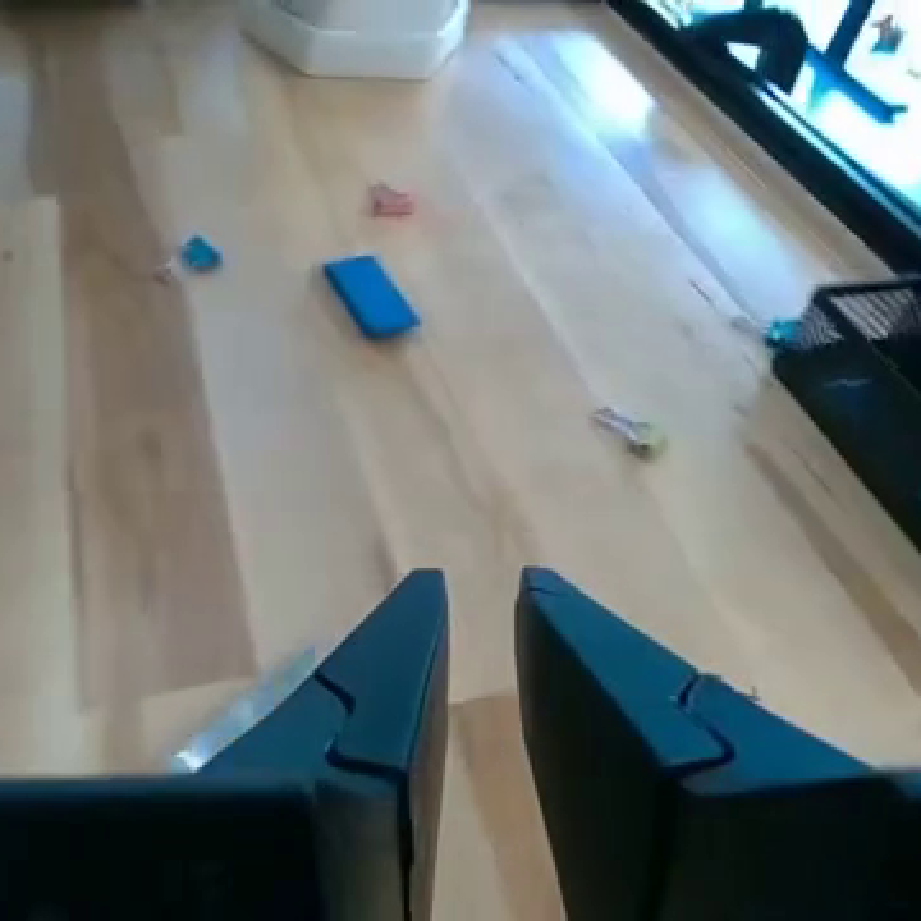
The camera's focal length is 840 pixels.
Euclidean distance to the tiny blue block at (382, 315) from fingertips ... 0.212 m.
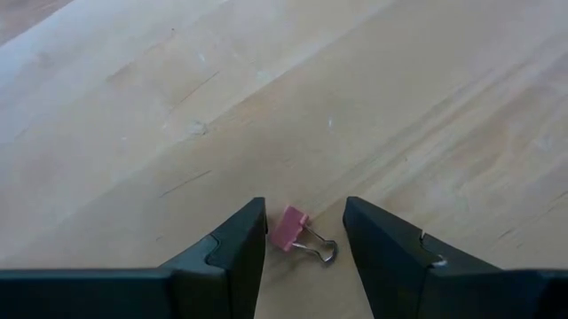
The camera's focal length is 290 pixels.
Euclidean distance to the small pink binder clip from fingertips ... 0.016 m.
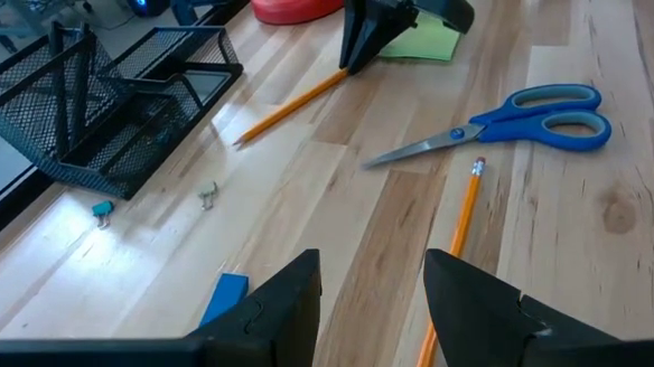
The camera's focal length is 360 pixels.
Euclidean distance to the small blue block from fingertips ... 0.161 m.
